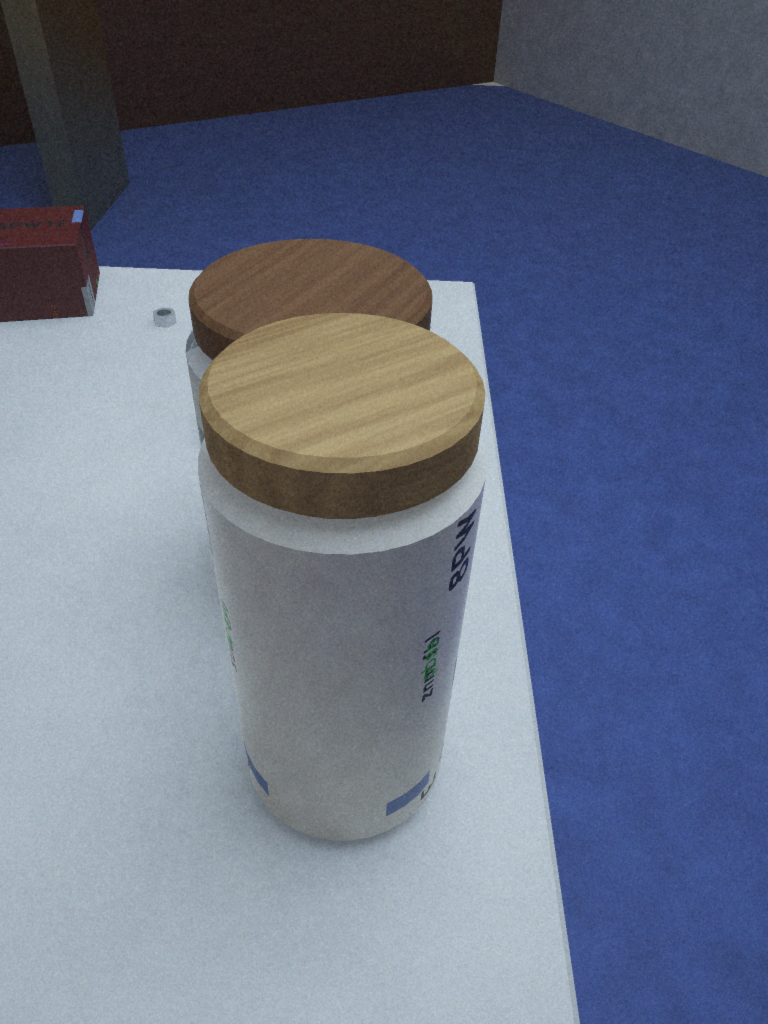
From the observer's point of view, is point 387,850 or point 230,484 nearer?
point 230,484

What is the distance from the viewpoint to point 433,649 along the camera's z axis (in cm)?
17.8

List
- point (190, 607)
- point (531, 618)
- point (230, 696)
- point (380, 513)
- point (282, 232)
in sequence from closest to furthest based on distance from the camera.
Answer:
point (380, 513), point (230, 696), point (190, 607), point (531, 618), point (282, 232)

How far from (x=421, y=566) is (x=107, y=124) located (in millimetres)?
2987

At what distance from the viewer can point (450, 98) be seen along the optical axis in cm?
398.7

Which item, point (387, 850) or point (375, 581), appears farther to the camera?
point (387, 850)

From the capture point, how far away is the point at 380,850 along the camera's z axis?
23.0 cm

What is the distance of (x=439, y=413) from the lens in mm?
146

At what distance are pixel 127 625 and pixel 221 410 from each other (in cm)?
17.5

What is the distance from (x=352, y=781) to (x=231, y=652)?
4.9 centimetres

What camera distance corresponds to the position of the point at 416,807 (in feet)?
0.762

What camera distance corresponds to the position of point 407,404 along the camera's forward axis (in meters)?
0.148

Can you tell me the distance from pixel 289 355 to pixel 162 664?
6.36 inches

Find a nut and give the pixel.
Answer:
(164, 317)

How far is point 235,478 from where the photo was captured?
0.145 meters

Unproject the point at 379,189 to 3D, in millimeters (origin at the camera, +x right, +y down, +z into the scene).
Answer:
(-18, -1255, 2916)

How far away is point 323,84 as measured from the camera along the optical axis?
3760 millimetres

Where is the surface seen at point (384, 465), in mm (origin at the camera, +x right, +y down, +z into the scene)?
(0, -8, 136)
